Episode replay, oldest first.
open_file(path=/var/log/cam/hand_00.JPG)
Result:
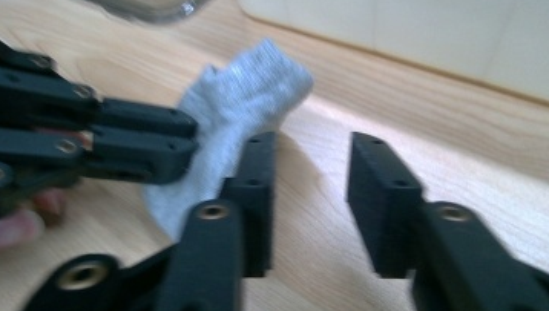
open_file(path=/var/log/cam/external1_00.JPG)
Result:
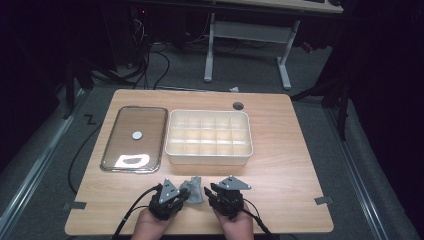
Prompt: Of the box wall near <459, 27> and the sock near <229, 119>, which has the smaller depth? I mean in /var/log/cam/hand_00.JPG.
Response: the sock

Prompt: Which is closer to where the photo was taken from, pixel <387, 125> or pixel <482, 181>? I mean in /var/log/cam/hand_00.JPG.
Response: pixel <482, 181>

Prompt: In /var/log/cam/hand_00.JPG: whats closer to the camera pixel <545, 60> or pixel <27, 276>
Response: pixel <545, 60>

